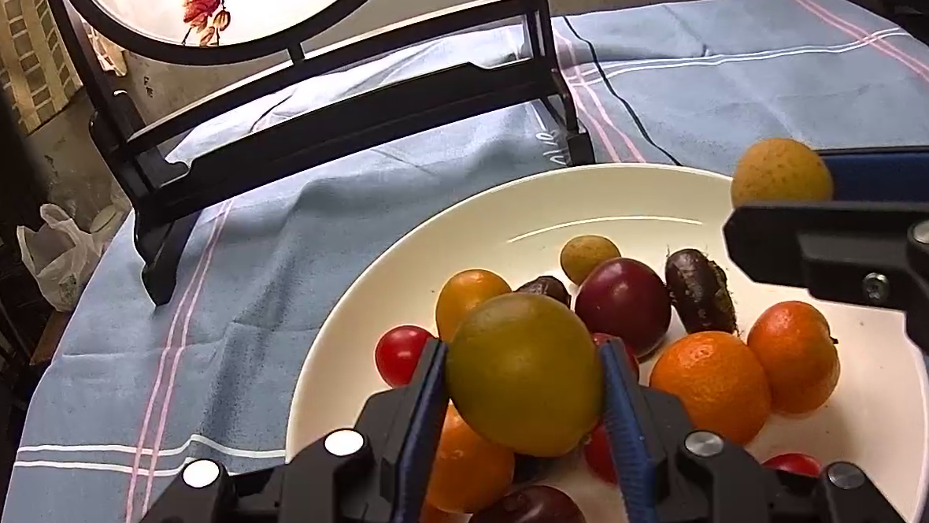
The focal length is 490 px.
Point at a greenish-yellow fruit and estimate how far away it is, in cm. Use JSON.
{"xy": [522, 360], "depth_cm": 10.1}
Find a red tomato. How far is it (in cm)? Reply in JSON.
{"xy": [400, 349], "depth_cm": 19.1}
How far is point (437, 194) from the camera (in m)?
0.328
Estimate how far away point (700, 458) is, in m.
0.072
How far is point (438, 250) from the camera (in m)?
0.244
